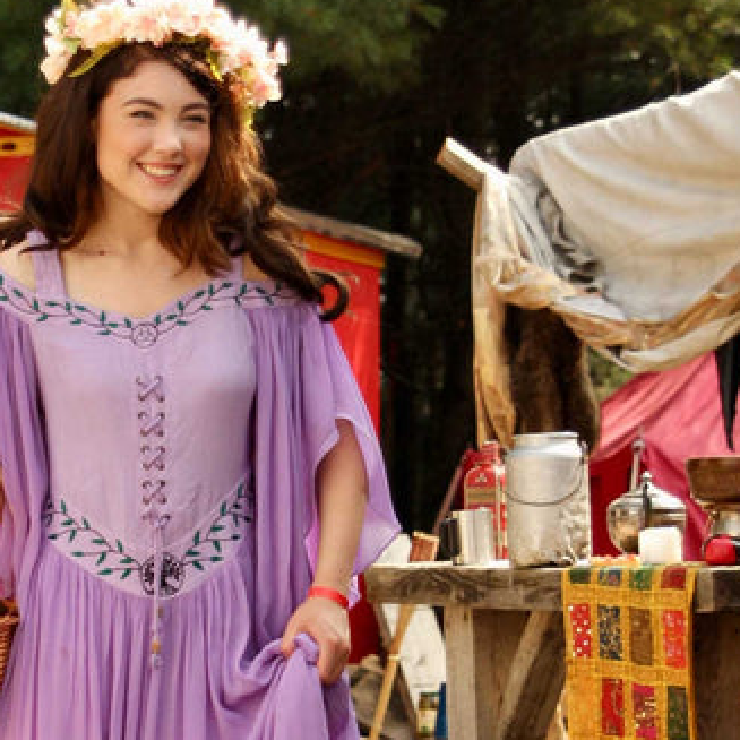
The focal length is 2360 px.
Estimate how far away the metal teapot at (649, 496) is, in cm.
548.0
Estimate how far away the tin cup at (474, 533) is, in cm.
575.4
